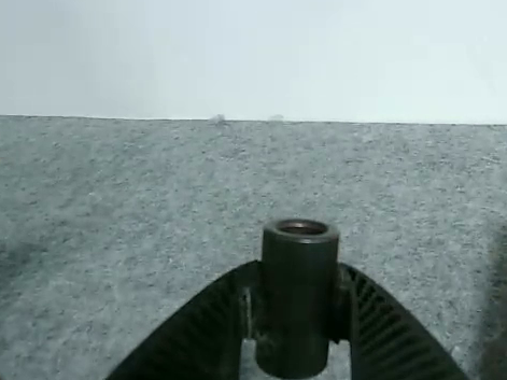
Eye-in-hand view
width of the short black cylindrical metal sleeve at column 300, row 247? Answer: 1.8cm
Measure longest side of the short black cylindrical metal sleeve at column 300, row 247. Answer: 4.1cm
